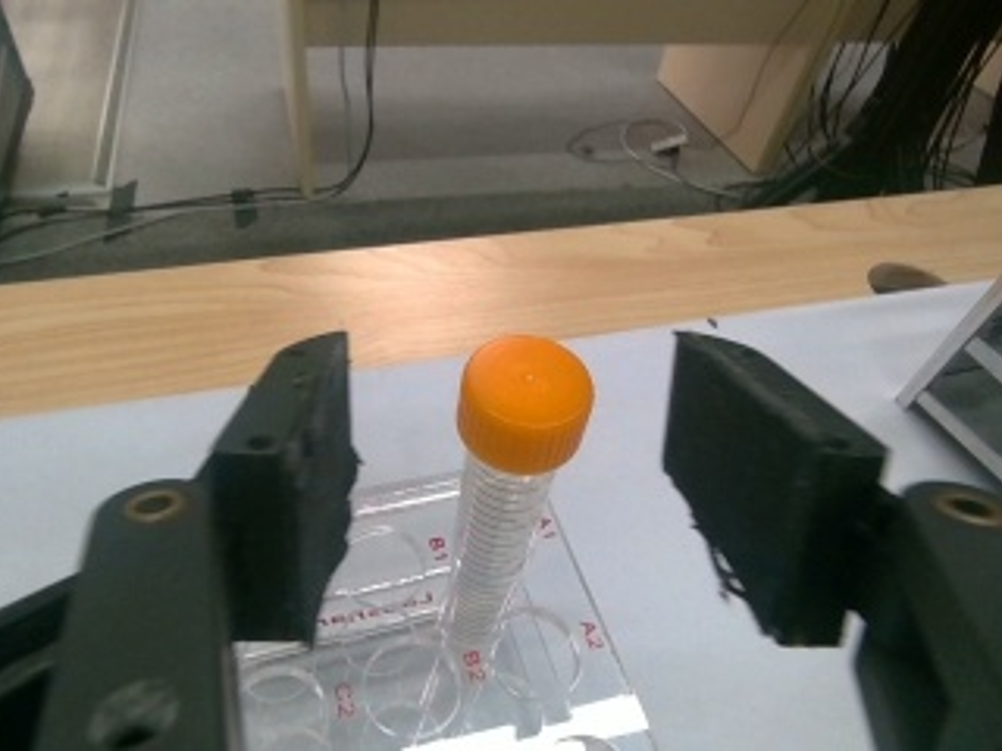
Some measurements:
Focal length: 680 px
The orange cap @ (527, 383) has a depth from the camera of 10.4 centimeters.
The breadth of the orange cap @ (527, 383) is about 2.0 centimeters.
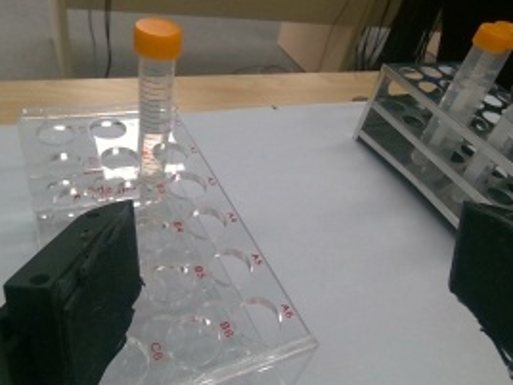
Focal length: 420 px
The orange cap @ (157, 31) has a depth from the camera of 17.6 centimeters.
